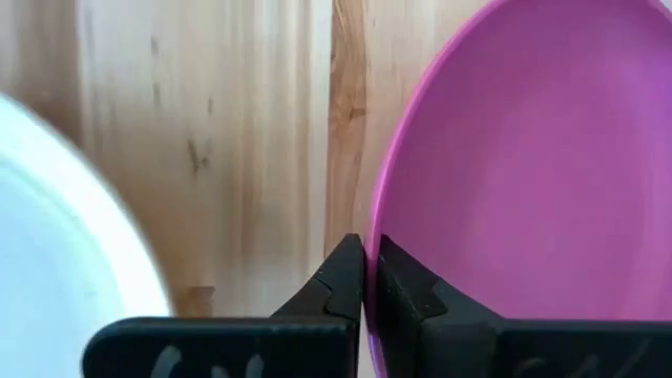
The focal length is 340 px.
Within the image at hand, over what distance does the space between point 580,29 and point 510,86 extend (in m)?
0.04

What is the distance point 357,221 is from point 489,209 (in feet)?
0.18

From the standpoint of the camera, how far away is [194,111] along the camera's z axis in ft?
0.41

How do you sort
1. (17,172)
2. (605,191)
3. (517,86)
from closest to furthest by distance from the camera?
1. (17,172)
2. (517,86)
3. (605,191)

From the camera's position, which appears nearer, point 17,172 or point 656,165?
point 17,172

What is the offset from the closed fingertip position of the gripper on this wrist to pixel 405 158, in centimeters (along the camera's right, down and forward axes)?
(1.2, -3.0, 0.1)

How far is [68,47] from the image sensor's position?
4.53 inches

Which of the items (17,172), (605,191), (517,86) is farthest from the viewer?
(605,191)

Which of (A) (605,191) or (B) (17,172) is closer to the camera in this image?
(B) (17,172)

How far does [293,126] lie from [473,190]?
0.246ft

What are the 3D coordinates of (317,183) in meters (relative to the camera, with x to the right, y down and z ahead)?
(-0.008, -0.004, 0.140)

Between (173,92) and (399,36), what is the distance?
9.2 centimetres

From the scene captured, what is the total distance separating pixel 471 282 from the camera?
0.14 meters

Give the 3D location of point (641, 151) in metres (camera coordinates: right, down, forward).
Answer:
(0.141, -0.019, 0.157)

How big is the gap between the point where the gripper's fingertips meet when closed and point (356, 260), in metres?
0.03

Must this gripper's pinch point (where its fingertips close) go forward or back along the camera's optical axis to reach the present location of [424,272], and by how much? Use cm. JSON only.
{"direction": "back", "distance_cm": 3.2}

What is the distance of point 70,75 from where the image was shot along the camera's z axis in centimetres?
11.6

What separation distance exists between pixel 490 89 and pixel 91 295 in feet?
0.55

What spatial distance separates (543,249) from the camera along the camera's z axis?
0.15 meters

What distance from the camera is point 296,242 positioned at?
14.1 cm

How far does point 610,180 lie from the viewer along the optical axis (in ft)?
0.51

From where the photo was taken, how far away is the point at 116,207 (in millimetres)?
96

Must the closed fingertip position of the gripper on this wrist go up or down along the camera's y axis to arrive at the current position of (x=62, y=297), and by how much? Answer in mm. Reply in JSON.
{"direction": "down", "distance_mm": 19}

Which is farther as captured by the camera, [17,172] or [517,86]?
[517,86]

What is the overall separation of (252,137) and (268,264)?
0.05 m

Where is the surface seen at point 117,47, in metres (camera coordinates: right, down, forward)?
(-0.078, -0.051, 0.118)

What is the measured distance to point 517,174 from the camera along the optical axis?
0.461ft
